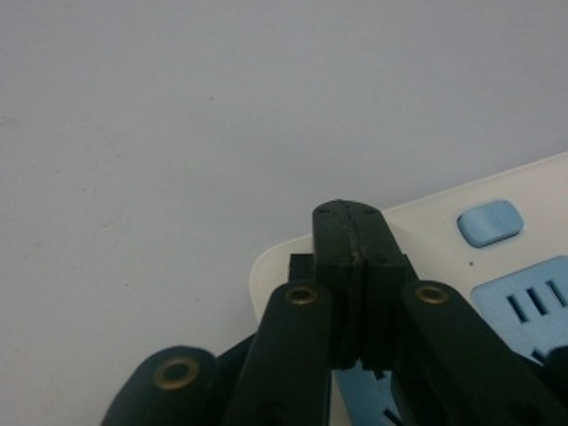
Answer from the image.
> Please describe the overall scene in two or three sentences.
A dark robotic gripper with its fingers together extends from the bottom of the view over a plain, pale surface. Beneath it and to the right lies an off-white object with a rounded corner and light blue parts, some of which bear dark slots.
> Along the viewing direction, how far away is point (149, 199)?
Measured from the camera, point (149, 199) is 160 mm away.
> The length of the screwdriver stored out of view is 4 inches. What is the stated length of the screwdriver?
4 inches
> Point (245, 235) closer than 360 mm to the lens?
Yes
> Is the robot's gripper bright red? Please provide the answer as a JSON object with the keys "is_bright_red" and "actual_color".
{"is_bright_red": false, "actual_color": "black"}
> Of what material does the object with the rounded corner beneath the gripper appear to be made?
It appears to be made of plastic.
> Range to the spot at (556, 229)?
The distance between the camera and the spot at (556, 229) comes out to 110 mm.
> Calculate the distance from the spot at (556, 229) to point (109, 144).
The direct distance between the spot at (556, 229) and point (109, 144) works out to 174 mm.
